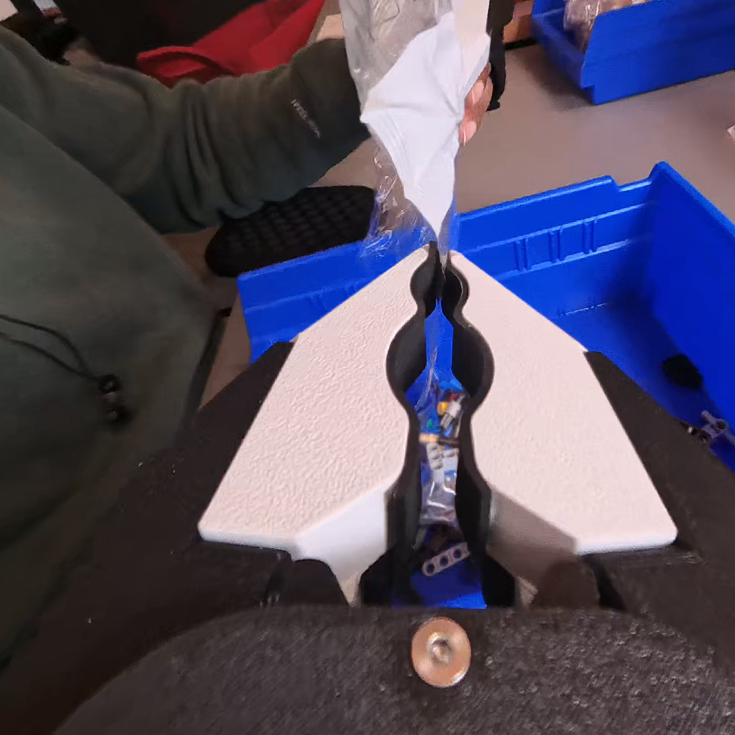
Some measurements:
Query: is point (387, 586) further away than 7.8 in from cam
Result: Yep
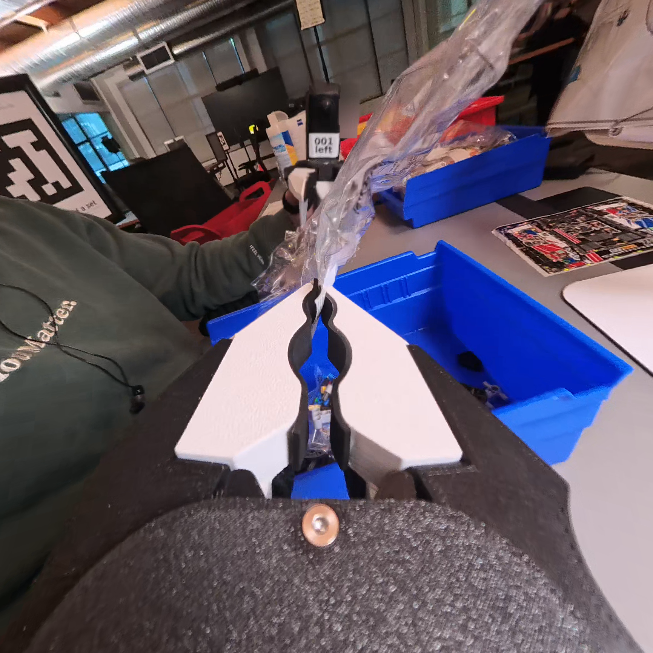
Query: is point (613, 422) further away than 14 in from cam
Result: Nope
